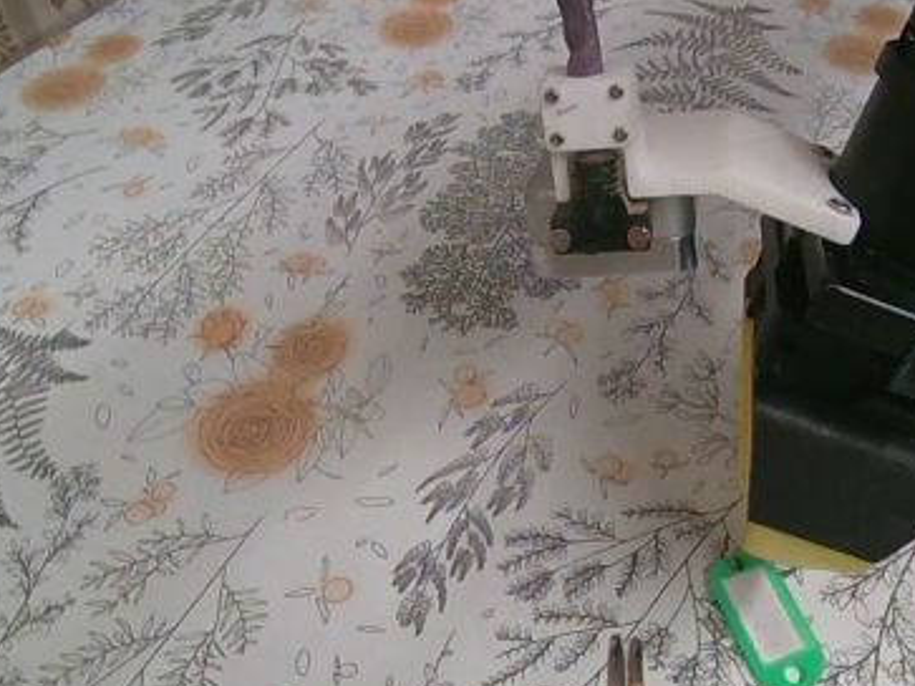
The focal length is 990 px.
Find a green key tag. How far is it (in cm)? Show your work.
Position in the image: (757, 604)
Endpoints: (736, 641), (798, 608)
Size in pixels = √((798 - 736)² + (641 - 608)²) = 70 px
Actual size ≈ 2.2 cm
Depth = focal length × actual size / size in pixels = 990 × 2.2 / 70 = 31.1 cm
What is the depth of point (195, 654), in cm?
29.6
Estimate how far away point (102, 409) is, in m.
0.358
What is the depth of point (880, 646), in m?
0.298
